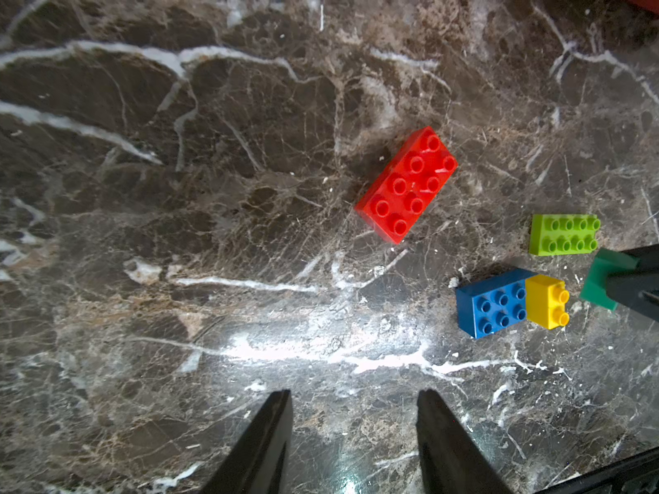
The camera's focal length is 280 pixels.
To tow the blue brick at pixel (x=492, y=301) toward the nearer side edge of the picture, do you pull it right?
yes
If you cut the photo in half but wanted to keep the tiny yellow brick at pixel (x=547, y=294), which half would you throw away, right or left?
left
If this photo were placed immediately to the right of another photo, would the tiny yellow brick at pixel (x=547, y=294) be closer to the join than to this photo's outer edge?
no
